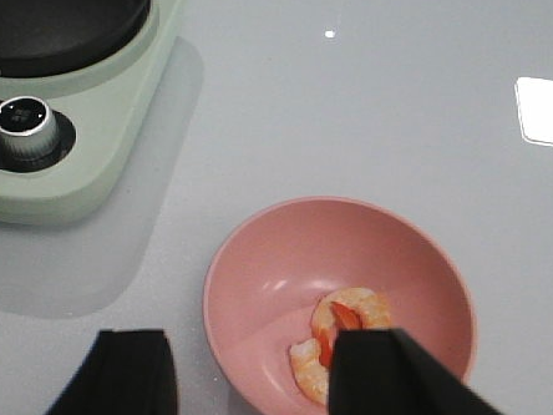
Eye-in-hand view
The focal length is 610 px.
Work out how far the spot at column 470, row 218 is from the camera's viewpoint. About 41.7cm.
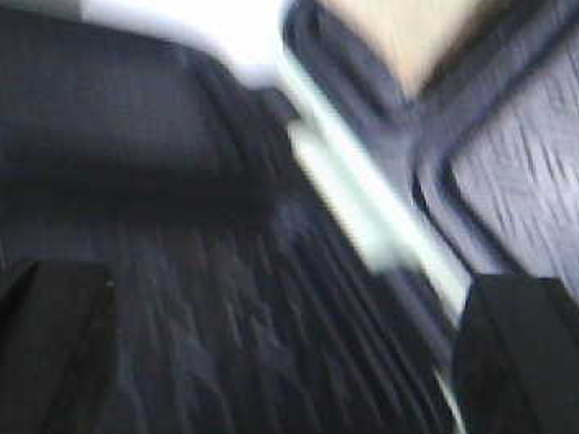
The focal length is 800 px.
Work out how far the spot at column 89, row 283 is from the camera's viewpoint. About 10.9cm.
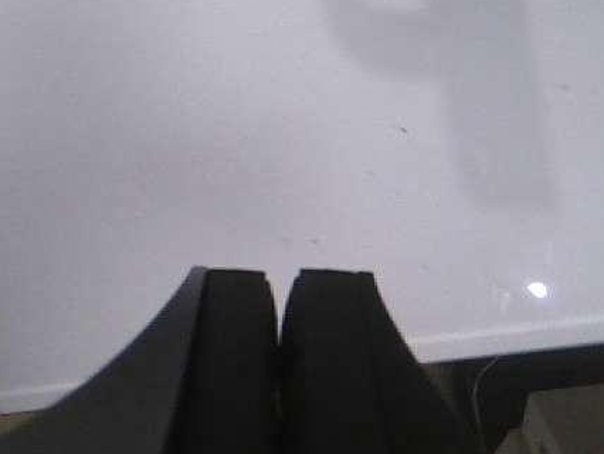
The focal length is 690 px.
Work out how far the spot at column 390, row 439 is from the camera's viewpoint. About 7.8cm.
